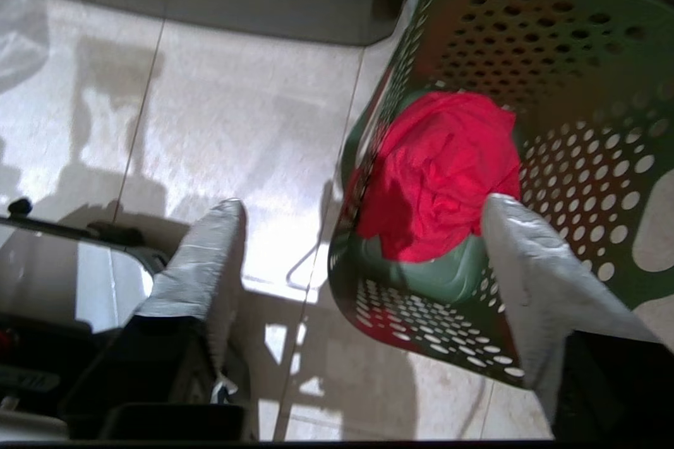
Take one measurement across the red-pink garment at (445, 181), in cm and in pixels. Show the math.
Actual size ≈ 27.3 cm
Edges: (422, 260), (473, 93)
Apparent size = √((473 - 422)² + (260 - 93)²) = 175 px
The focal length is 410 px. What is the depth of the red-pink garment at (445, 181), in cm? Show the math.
Distance = focal length · actual size / apparent size = 410 · 27.3 / 175 = 64.0 cm
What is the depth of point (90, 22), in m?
0.679
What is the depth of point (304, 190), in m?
0.692
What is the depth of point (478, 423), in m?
0.688
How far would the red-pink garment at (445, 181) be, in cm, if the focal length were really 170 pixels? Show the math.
Distance = focal length · actual size / apparent size = 170 · 27.3 / 175 = 26.5 cm
